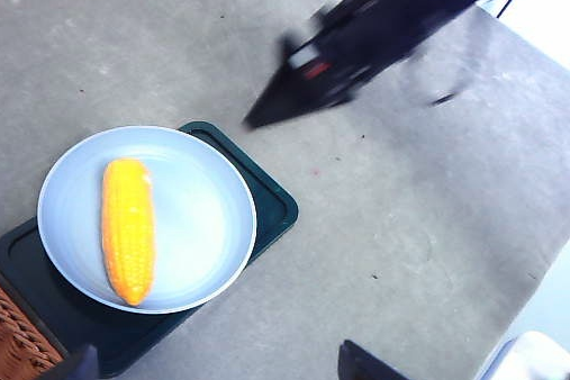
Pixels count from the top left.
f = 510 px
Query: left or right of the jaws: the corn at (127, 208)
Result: Left!
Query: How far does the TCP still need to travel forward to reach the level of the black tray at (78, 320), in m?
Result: Approx. 0.280 m.
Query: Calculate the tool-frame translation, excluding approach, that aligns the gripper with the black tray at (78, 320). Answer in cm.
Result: It's 12.3 cm to the left and 15.2 cm down in the gripper's frame.
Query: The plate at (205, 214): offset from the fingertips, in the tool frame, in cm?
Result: Using the gripper's own axes, the move from the fingertips to the plate at (205, 214) is 1.6 cm to the left, 9.0 cm down and 38.4 cm forward.
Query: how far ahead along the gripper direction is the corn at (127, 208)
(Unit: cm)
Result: Approx. 32.9 cm.
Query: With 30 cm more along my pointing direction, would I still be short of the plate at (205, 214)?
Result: yep
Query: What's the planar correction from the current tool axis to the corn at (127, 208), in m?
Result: The sideways and vertical offset from the gripper's axis to the corn at (127, 208) is 0.083 m to the left and 0.066 m down.
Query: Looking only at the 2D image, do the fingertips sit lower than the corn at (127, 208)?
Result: Yep.
